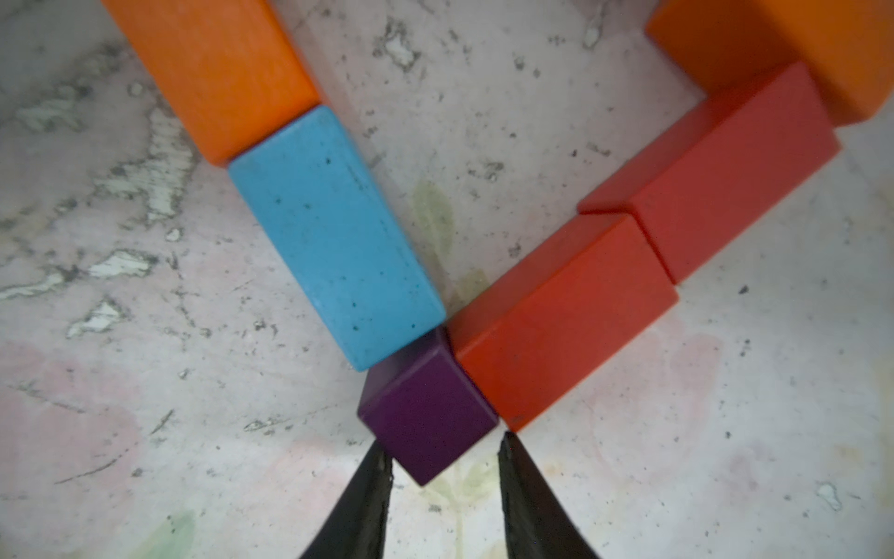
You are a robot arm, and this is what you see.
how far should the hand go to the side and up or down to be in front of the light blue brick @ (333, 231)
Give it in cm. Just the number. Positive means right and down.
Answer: [-2.7, -6.2]
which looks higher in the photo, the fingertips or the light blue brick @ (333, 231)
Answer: the light blue brick @ (333, 231)
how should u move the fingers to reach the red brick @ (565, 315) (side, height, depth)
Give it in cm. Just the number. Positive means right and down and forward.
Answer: [+3.3, -4.0, +1.0]
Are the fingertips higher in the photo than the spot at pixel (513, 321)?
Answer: no
